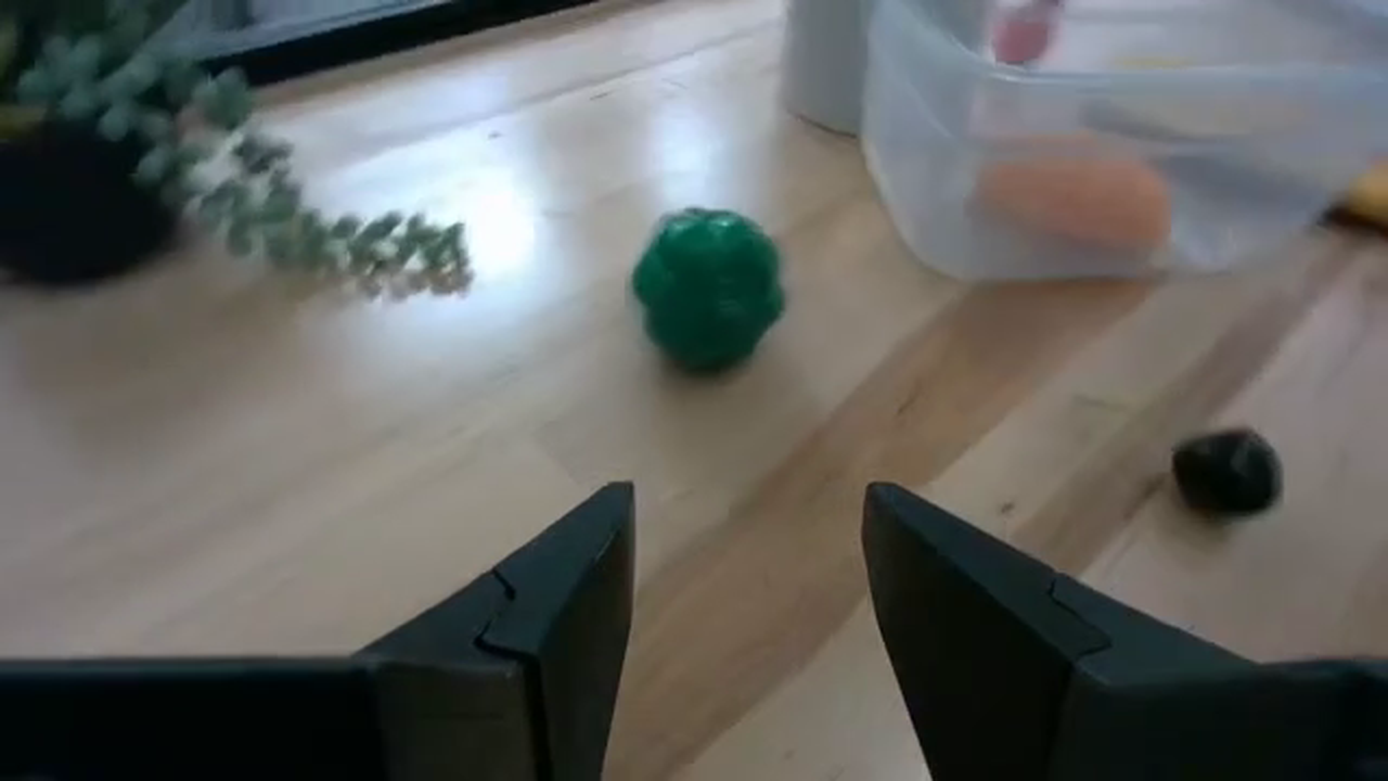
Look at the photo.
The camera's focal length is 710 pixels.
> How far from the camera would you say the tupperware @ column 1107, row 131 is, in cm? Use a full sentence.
From the lens, the tupperware @ column 1107, row 131 is about 21.0 centimetres away.
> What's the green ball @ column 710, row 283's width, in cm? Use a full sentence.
The span of the green ball @ column 710, row 283 from edge to edge is 4.4 centimetres.
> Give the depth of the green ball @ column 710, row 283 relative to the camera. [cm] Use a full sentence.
The depth of the green ball @ column 710, row 283 is 20.4 centimetres.
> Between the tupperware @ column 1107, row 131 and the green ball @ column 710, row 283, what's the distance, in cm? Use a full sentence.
In the real scene, the tupperware @ column 1107, row 131 and the green ball @ column 710, row 283 are separated by 12.9 centimetres, point to point.
